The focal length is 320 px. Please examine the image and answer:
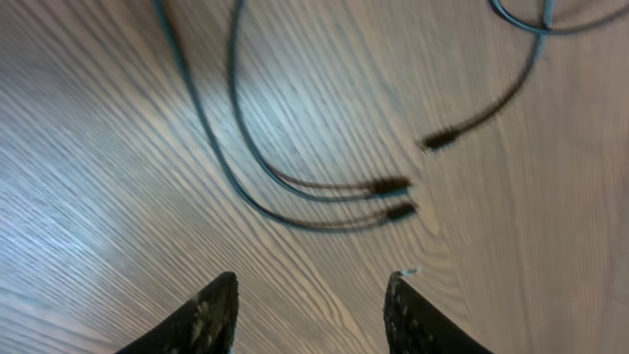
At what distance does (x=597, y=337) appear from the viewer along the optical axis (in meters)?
0.622

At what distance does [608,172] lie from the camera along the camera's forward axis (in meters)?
0.373

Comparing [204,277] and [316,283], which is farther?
[316,283]

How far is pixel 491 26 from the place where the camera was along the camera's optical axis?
0.233m

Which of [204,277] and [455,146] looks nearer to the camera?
[204,277]

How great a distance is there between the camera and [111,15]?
0.158 meters

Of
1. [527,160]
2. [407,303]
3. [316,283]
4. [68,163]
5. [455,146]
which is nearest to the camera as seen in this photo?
[407,303]

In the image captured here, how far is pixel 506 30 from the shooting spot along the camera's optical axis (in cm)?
23.9

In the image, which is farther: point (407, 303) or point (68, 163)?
point (68, 163)

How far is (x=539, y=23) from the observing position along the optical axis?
9.66 inches

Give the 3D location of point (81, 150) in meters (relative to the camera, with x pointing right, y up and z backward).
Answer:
(-0.134, 0.015, -0.181)

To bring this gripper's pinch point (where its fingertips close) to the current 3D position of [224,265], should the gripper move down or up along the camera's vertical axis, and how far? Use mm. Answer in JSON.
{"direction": "down", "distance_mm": 35}

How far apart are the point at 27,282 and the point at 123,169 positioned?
101 millimetres

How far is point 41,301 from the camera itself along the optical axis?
21.3 centimetres

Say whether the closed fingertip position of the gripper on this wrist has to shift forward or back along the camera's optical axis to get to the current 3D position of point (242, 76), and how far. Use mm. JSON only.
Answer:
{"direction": "forward", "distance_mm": 96}

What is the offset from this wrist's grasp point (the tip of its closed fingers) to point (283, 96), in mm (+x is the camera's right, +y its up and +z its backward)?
(-20, 86, -110)

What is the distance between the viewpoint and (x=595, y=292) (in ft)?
1.709

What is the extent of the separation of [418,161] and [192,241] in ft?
0.620

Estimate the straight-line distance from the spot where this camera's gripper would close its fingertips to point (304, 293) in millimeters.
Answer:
211

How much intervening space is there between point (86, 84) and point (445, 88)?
0.235 m

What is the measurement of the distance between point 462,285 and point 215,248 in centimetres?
29.5

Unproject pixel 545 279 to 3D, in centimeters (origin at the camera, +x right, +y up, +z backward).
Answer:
(32.3, -14.3, -44.3)

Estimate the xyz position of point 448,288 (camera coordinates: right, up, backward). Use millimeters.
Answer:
(155, -129, -370)

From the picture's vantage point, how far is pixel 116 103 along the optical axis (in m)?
0.176

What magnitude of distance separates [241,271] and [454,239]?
219 millimetres

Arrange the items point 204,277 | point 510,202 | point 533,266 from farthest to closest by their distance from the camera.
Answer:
1. point 533,266
2. point 510,202
3. point 204,277

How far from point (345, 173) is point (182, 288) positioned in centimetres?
15.5
